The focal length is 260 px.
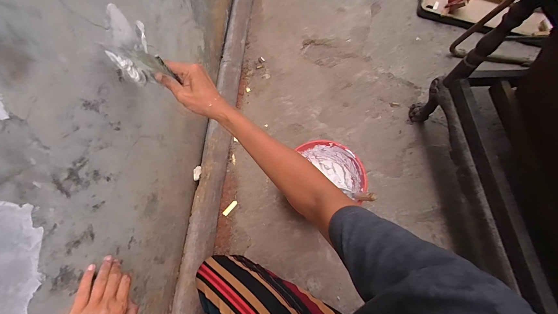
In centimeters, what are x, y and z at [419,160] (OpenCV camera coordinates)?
(49.9, 1.3, 91.1)

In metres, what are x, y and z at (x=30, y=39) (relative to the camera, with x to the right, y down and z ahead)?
(-0.265, -0.126, 0.273)

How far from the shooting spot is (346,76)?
107.8cm

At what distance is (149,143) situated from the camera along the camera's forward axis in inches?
20.87

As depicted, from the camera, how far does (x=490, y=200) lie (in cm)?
65.3

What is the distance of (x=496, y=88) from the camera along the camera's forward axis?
0.762m

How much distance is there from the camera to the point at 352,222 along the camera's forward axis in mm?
314

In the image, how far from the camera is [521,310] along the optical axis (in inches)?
7.12

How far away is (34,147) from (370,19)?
4.211ft

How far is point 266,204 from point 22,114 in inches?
26.10

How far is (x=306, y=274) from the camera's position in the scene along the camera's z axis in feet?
2.564

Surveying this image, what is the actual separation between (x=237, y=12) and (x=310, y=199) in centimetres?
99.2

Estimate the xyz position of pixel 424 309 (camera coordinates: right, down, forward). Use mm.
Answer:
(112, 118, 197)

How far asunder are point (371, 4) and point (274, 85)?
64.0 cm

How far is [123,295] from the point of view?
0.384 meters

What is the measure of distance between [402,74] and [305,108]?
447 millimetres

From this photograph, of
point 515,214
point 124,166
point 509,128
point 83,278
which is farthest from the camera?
point 509,128

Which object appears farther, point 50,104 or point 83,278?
point 83,278

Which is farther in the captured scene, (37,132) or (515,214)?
(515,214)

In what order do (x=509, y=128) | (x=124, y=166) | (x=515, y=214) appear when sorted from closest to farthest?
(x=124, y=166) → (x=515, y=214) → (x=509, y=128)

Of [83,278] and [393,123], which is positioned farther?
[393,123]

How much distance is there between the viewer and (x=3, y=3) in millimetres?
246

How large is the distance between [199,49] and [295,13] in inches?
24.70
